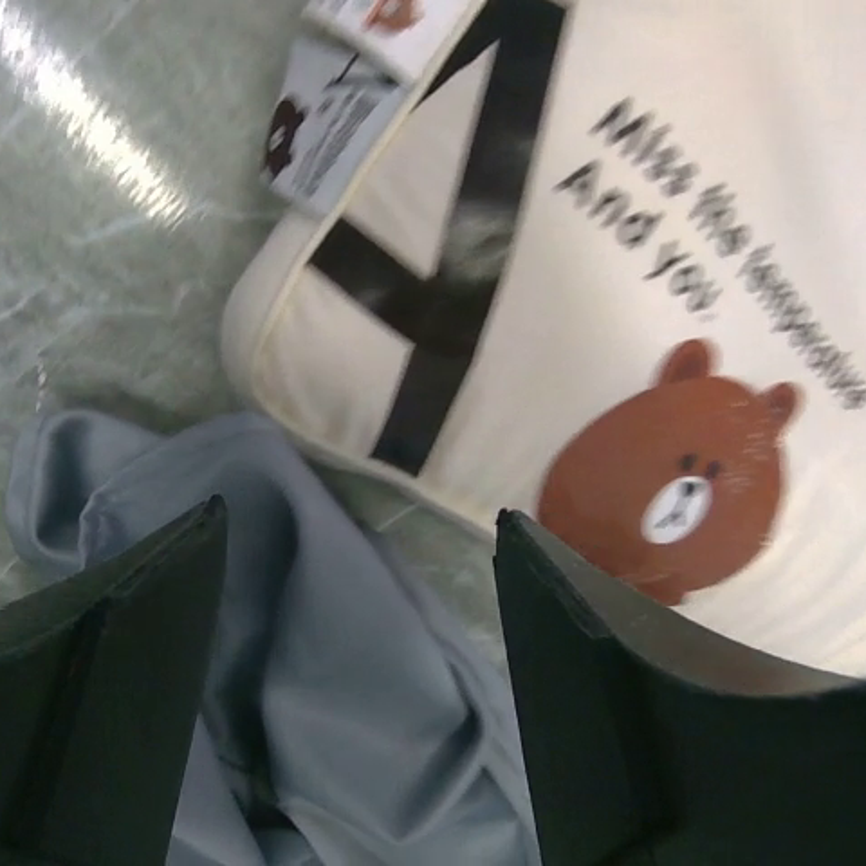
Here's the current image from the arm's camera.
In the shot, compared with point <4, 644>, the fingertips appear higher.
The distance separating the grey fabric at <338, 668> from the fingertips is 87 millimeters.
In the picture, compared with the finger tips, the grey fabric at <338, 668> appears lower.
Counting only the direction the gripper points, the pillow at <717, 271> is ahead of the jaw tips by 75 millimeters.
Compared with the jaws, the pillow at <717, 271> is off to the right.
